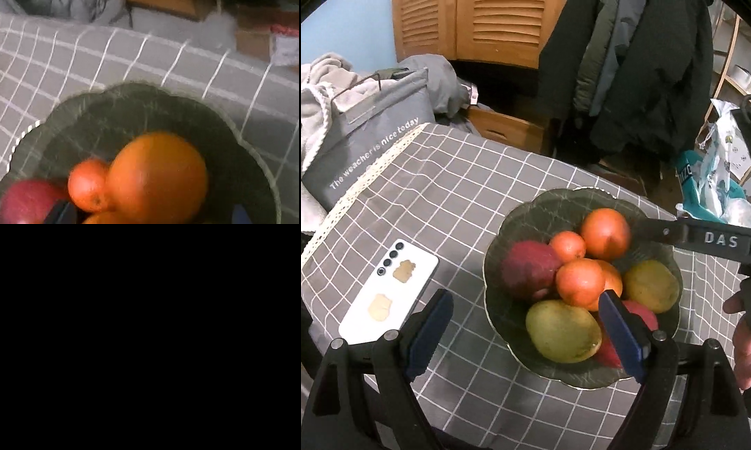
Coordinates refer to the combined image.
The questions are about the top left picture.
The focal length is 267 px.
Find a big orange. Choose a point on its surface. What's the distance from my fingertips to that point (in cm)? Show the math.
Where the fingertips would meet: pixel (154, 211), depth ≈ 12.9 cm
Big orange: pixel (157, 181), depth ≈ 15.9 cm
Forward = object depth - fingertip depth = 15.9 - 12.9 = 3.0 cm
Right of the fingertips ≈ 0.2 cm
Down from the fingertips ≈ -1.1 cm
Total distance = √(forward² + right² + down²) = √(3.0² + 0.2² + (-1.1)²) = 3.2 cm
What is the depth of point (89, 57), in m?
0.28
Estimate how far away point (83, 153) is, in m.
0.25
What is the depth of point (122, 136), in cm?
23.9
